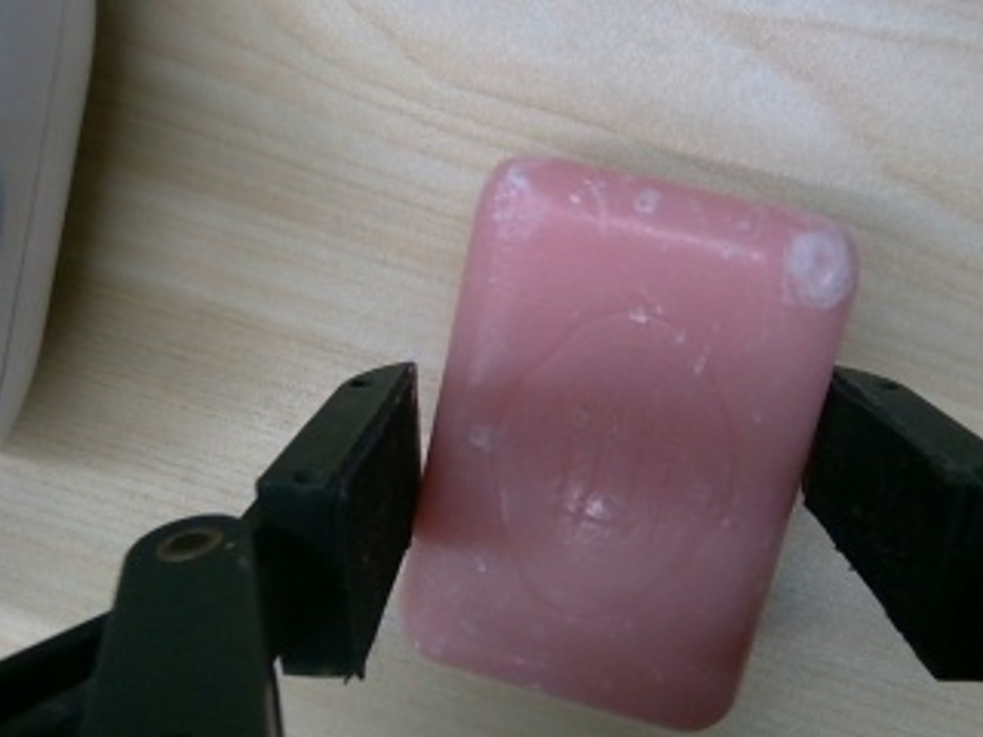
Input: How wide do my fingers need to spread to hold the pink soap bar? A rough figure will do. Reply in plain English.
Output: About 45 mm.
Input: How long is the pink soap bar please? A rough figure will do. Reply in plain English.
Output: My estimate is 66 mm.
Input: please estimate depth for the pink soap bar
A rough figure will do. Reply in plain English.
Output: Depth: 78 mm.
